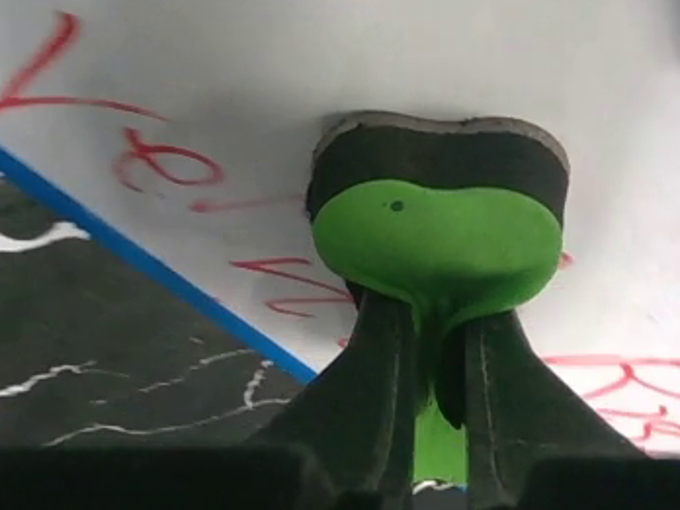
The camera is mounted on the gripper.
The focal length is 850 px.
Query: Which is at less depth: the surface at [219, 268] or the surface at [370, 237]? Use a full sentence.
Result: When the surface at [219, 268] and the surface at [370, 237] are compared by distance to the camera, the closer is the surface at [370, 237].
Query: I'm checking: the surface at [174, 389] further than 4 in from the camera?
Result: yes
Query: Checking: how far is the surface at [495, 190] from my camera right now in inches? Use a full sentence.
Result: The picture puts the surface at [495, 190] at a depth of 4.4 in.
Query: How far into the scene is the surface at [528, 4], counting from the camera in inches? Use a full sentence.
Result: The distance from the camera to the surface at [528, 4] is 3.9 in.
Query: The surface at [370, 237] is how far from the surface at [581, 176] in inches? Use a full sentence.
Result: Measured in 3D, the distance from the surface at [581, 176] to the surface at [370, 237] is 1.4 in.
Query: depth from camera for the surface at [83, 155]
(in inches) Use a full sentence.
Result: The depth of the surface at [83, 155] is 5.5 in.
